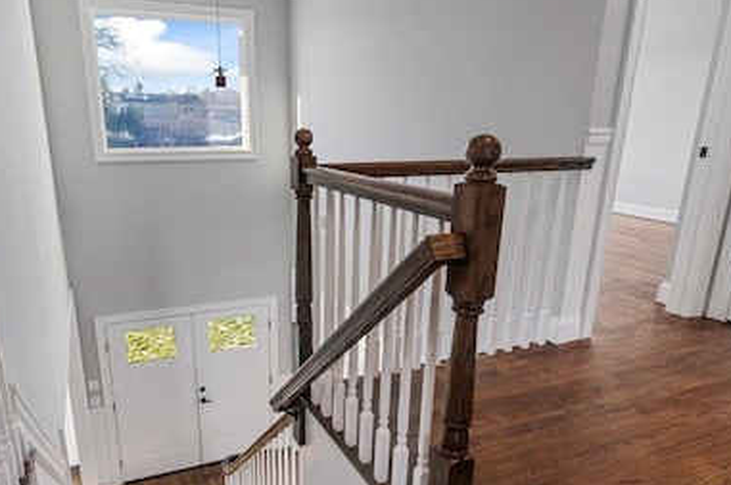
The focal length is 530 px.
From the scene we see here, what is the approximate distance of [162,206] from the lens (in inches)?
211

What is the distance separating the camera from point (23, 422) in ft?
5.99

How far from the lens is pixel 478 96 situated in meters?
3.25

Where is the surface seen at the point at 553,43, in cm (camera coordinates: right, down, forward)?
(89, -95, 275)

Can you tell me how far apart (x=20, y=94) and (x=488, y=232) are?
317cm

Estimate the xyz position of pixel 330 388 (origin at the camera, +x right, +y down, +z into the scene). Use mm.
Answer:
(-139, 567, 1981)

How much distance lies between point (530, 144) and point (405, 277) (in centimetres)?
185

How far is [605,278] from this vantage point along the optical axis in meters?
4.27

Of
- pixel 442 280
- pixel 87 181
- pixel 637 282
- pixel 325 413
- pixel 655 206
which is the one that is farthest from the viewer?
pixel 655 206

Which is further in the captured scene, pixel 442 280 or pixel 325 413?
pixel 325 413

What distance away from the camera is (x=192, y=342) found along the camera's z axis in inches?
225

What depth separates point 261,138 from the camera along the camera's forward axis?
580 cm

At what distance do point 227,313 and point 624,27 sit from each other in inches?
183

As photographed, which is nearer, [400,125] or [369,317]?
[369,317]

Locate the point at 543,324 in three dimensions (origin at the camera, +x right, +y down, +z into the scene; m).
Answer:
(0.90, 0.44, 2.79)

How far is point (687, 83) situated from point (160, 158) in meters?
6.14

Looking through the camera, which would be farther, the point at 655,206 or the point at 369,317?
the point at 655,206

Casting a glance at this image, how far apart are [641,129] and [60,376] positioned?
286 inches

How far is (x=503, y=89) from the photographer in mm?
3068

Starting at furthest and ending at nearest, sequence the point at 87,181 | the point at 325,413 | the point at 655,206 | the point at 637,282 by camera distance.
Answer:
the point at 655,206 → the point at 87,181 → the point at 637,282 → the point at 325,413

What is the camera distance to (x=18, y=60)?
125 inches

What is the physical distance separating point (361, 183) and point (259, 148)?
14.3 feet

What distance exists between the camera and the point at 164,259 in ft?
17.8
